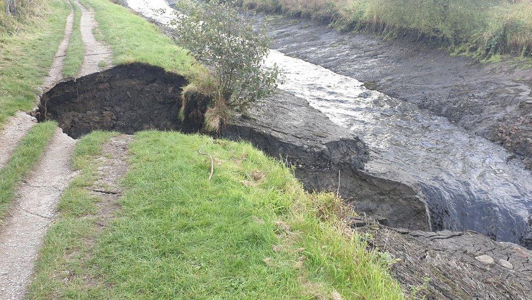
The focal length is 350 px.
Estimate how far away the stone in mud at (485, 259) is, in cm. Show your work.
Endpoints: (476, 256), (494, 263)
Real size ≈ 29.0 cm
Size in pixels = √((494 - 476)² + (263 - 256)²) = 19 px
Distance = focal length · real size / size in pixels = 350 · 29.0 / 19 = 534.2 cm
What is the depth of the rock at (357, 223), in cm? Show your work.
Endpoints: (348, 223), (367, 223)
Real size ≈ 28.5 cm
Size in pixels = 367 - 348 = 19 px
Distance = focal length · real size / size in pixels = 350 · 28.5 / 19 = 525.0 cm
